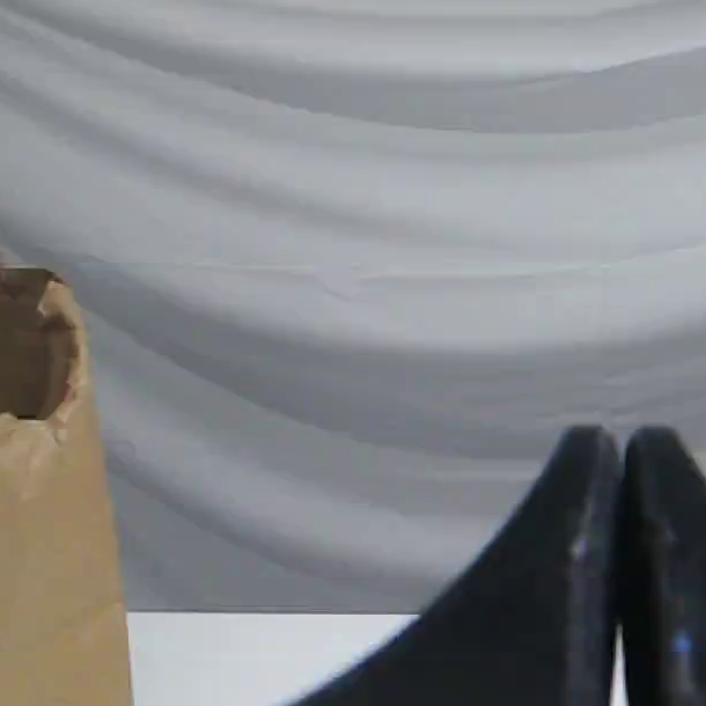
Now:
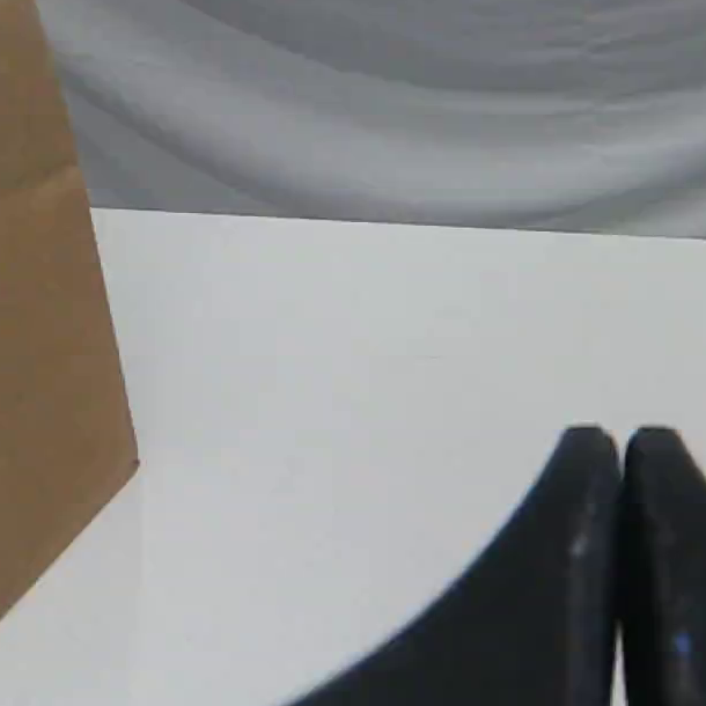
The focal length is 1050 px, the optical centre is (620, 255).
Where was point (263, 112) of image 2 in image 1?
[293, 486]
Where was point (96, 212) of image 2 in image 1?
[126, 617]
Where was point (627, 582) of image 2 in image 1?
on the gripper
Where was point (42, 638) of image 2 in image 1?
out of view
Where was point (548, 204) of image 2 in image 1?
hidden
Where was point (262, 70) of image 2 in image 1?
[294, 444]
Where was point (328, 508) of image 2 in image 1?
out of view
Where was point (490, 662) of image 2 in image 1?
on the gripper
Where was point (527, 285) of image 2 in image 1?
hidden
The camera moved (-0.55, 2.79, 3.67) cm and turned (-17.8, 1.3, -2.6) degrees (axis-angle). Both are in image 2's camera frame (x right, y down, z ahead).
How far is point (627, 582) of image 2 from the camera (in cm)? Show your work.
In image 1: it moves with the camera, so can't triangulate
Estimated depth ≈ 9.8 cm
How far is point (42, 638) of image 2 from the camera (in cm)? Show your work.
In image 1: out of view, so can't triangulate
Estimated depth ≈ 37.9 cm
